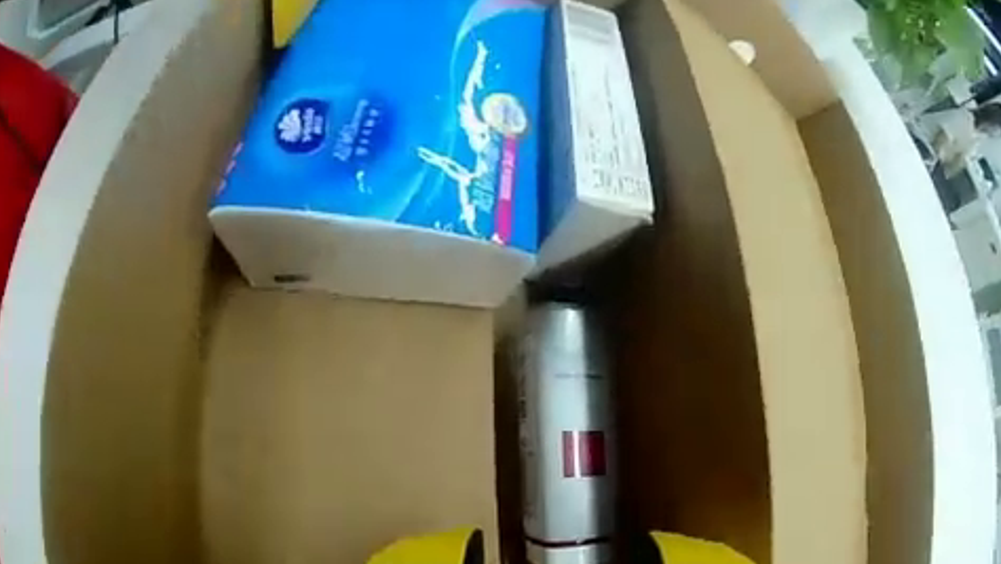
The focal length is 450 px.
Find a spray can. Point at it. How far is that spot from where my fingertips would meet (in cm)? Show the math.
Where the fingertips would meet: pixel (583, 519), depth ≈ 12.8 cm
Spray can: pixel (564, 362), depth ≈ 14.8 cm
Forward = object depth − fingertip depth = 14.8 − 12.8 = 2.0 cm
Right of the fingertips ≈ -0.5 cm
Down from the fingertips ≈ -4.7 cm
Straight-line distance = √(forward² + right² + down²) = √(2.0² + (-0.5)² + (-4.7)²) = 5.1 cm
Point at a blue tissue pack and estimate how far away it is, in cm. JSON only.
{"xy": [381, 180], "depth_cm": 10.8}
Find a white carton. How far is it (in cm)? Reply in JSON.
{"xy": [598, 182], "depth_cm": 13.0}
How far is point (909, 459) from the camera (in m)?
0.167
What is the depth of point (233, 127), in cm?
11.3
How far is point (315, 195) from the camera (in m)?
0.101
